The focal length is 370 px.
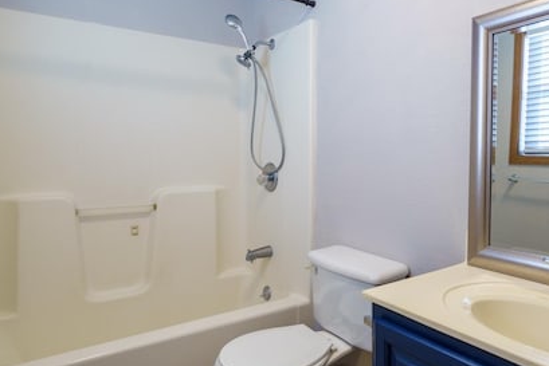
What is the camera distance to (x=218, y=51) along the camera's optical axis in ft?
8.22

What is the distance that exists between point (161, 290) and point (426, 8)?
206 centimetres

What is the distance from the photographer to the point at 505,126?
112 cm

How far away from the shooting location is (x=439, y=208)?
133cm

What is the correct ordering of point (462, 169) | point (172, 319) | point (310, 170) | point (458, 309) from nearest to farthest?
point (458, 309) → point (462, 169) → point (310, 170) → point (172, 319)

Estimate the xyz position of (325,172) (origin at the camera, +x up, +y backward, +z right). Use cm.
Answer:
(6, -192, 27)

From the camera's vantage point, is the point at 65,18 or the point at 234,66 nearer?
the point at 65,18

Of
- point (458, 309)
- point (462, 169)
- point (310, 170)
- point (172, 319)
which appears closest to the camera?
point (458, 309)

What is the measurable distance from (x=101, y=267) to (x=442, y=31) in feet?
6.89

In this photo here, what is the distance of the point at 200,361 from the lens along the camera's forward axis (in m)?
1.75

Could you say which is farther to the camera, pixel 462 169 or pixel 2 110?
pixel 2 110

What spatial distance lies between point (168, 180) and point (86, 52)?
33.4 inches

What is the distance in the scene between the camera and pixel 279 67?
2212mm

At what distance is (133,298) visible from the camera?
2.30 meters

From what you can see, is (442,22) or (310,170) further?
(310,170)

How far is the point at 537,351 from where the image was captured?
0.69m

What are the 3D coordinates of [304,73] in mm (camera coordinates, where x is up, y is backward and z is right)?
(601, -1985, 168)

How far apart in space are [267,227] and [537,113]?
66.0 inches

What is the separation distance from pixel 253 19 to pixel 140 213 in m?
1.46

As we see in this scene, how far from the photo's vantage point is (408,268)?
1.47 m

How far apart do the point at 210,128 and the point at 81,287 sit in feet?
3.76

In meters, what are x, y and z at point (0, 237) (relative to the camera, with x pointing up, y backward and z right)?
(-0.26, -2.09, -1.34)

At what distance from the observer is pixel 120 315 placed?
2272mm
